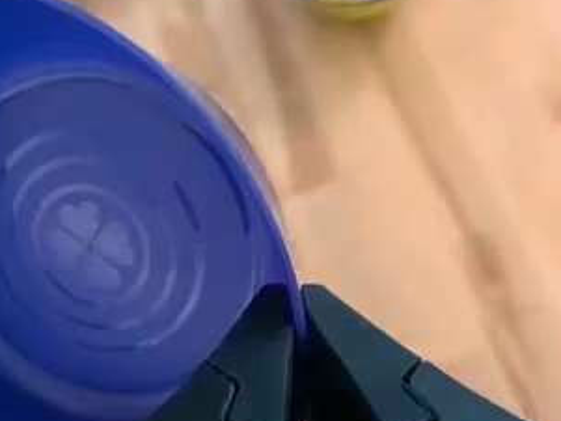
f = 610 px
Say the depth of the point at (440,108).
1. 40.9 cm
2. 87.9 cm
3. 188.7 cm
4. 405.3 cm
1
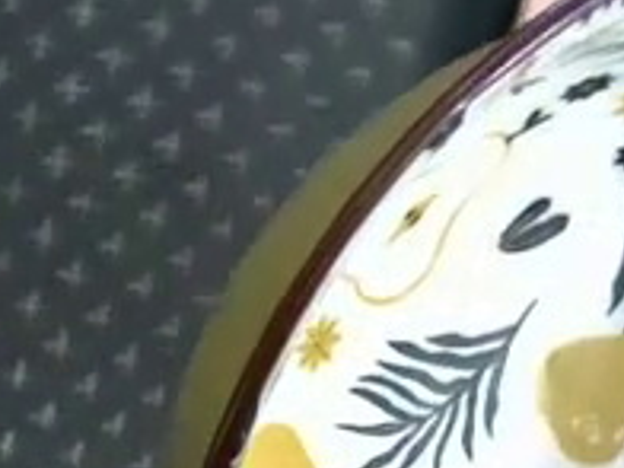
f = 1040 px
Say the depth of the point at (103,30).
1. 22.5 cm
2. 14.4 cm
1
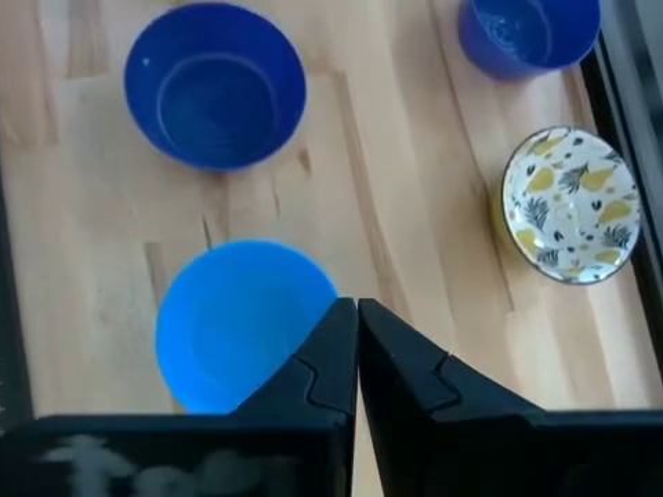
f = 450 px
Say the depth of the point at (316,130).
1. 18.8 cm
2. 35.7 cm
2
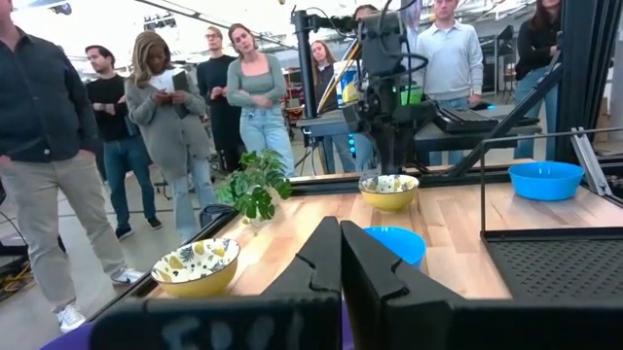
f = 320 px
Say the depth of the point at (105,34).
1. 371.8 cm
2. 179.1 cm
1
